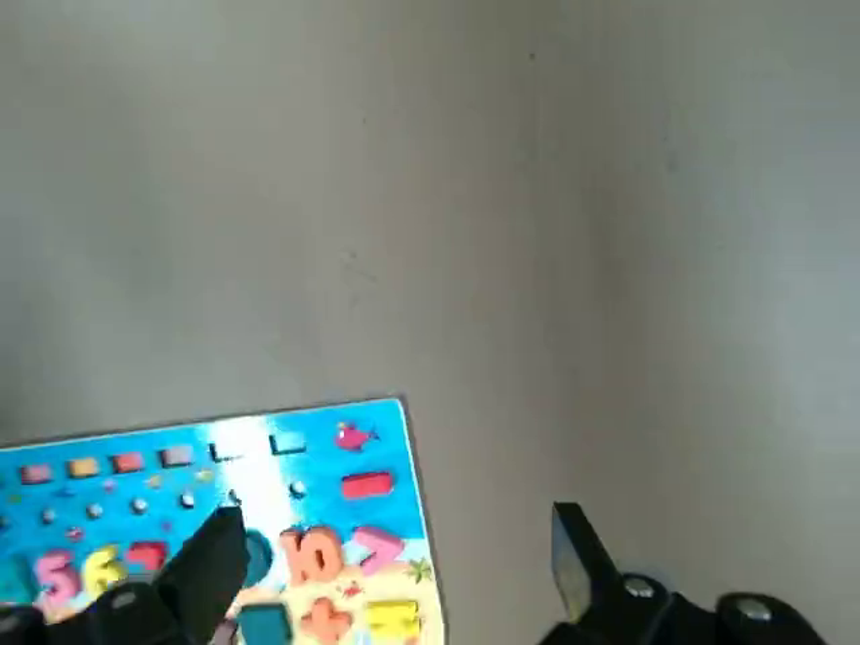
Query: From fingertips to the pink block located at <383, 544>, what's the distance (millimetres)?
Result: 201
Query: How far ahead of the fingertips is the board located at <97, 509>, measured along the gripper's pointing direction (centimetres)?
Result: 20.1
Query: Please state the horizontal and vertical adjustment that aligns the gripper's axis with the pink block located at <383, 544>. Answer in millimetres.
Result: left 23 / down 108
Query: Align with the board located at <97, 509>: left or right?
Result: left
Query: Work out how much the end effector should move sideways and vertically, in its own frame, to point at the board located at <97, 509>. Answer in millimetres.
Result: left 230 / down 101
